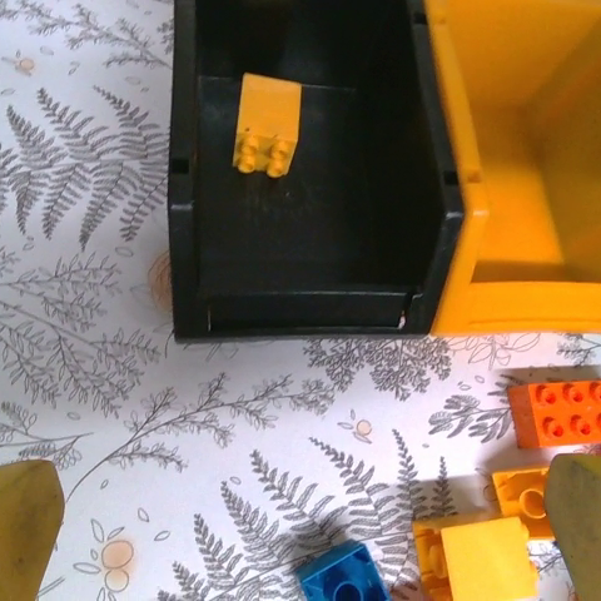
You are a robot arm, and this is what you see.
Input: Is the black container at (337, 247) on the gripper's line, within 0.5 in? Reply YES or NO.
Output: NO
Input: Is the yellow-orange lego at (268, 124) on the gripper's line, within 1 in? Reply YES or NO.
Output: NO
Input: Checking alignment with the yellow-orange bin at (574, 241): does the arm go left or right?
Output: right
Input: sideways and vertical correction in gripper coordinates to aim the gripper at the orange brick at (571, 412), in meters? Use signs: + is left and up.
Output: [-0.140, -0.088]
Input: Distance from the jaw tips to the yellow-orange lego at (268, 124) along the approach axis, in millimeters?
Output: 196
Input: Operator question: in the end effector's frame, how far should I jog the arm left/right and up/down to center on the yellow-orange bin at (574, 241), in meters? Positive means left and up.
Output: [-0.165, -0.022]
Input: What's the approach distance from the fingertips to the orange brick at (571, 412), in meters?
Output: 0.129
